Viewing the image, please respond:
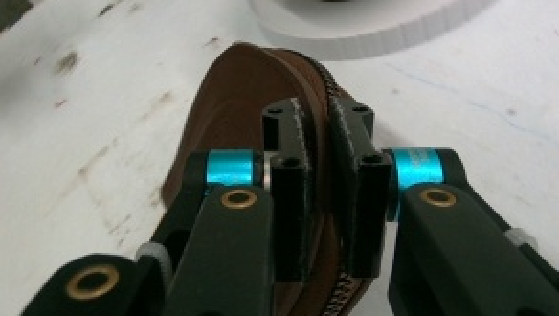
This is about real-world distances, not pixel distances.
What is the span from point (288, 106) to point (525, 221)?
9.1cm

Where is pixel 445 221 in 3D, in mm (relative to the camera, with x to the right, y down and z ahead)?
(27, 10, 68)

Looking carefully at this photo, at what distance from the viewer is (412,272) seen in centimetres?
7.6

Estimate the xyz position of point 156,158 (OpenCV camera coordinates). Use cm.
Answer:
(-6.9, 0.0, 23.5)

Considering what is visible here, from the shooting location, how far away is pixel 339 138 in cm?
10.1

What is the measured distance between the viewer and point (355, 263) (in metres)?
0.09

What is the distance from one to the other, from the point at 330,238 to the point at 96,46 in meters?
0.31

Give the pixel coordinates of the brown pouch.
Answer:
[245,131]

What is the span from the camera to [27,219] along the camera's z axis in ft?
0.83

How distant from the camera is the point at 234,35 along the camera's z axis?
271 millimetres

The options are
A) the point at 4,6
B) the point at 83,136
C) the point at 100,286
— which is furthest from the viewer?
the point at 4,6

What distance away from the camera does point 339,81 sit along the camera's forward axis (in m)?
0.21

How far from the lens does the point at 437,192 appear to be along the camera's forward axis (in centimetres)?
7.7

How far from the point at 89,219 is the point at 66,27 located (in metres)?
0.25

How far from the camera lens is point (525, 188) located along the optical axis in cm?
14.4

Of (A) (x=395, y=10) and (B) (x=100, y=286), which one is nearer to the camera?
(B) (x=100, y=286)

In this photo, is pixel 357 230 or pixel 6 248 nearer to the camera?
pixel 357 230
